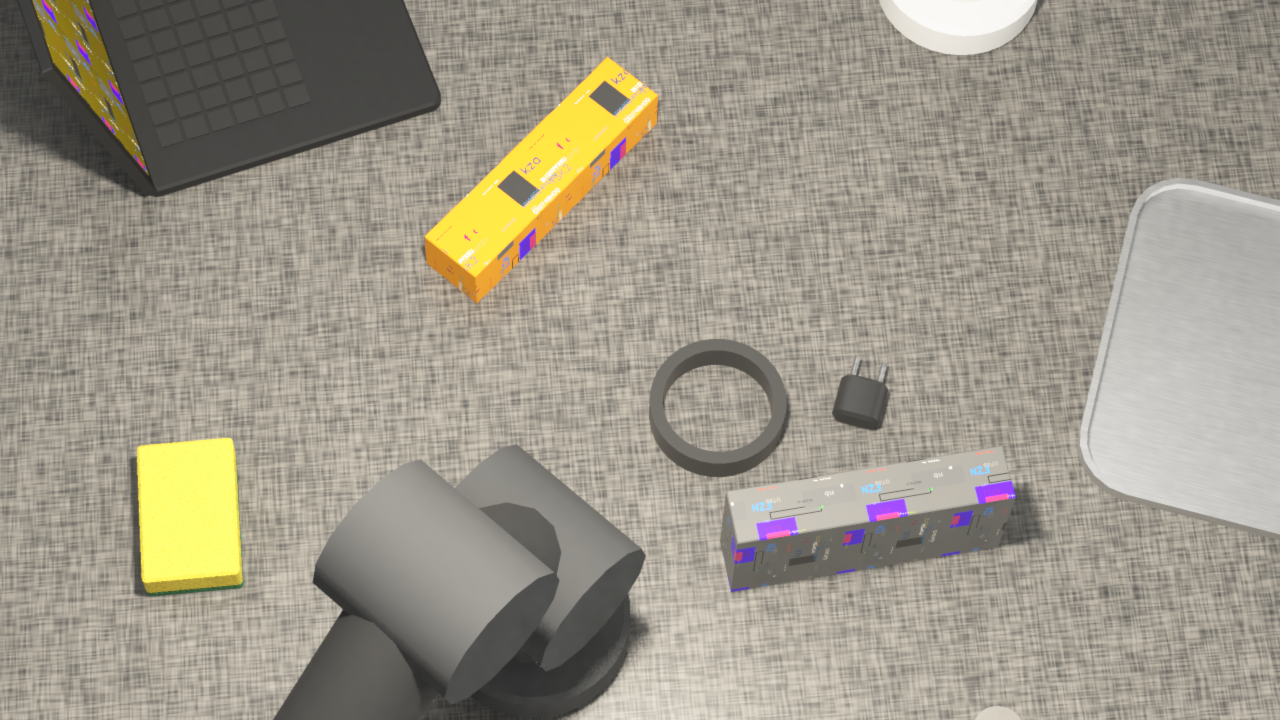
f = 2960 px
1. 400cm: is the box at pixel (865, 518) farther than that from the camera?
No
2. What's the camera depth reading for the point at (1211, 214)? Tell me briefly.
The point at (1211, 214) sits 211cm from the camera.
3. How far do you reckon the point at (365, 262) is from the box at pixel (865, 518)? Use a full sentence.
The box at pixel (865, 518) lies at a distance from the point at (365, 262) of about 42cm.
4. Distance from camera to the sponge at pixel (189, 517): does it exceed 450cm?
No
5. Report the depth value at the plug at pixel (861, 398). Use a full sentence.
The estimated depth of the plug at pixel (861, 398) from the camera is 203cm.
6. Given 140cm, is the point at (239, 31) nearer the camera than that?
No
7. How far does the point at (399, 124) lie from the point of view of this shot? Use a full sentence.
By my estimate, the point at (399, 124) is 213cm from the camera.
